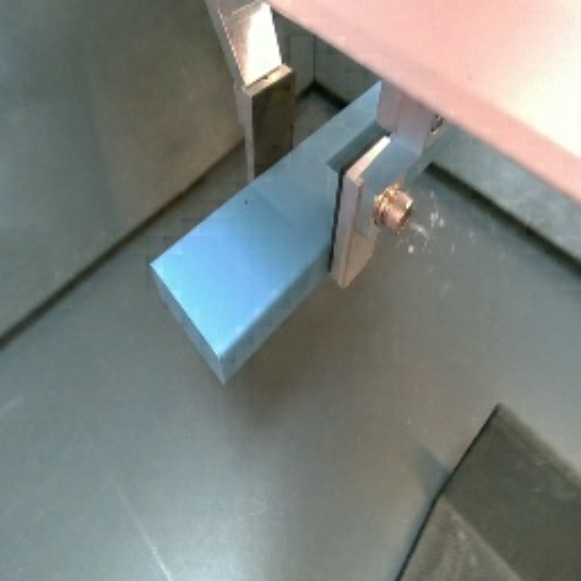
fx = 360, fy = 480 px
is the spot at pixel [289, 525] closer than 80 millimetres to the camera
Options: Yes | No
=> No
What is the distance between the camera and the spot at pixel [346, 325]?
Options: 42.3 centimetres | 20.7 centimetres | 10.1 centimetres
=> 20.7 centimetres
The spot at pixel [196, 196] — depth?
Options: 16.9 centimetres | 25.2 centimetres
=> 25.2 centimetres
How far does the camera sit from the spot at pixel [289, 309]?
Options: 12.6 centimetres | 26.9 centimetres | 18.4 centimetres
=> 12.6 centimetres
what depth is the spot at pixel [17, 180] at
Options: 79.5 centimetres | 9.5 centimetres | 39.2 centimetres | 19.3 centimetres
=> 19.3 centimetres
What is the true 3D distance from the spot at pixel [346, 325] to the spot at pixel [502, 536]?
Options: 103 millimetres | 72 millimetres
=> 103 millimetres
